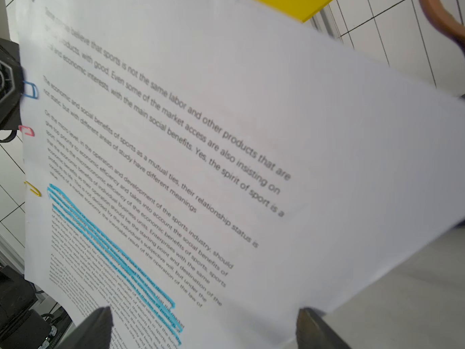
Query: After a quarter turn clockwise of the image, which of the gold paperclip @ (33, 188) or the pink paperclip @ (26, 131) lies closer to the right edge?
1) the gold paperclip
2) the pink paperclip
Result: 2) the pink paperclip
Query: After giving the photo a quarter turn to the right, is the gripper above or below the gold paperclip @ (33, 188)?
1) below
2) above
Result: 1) below
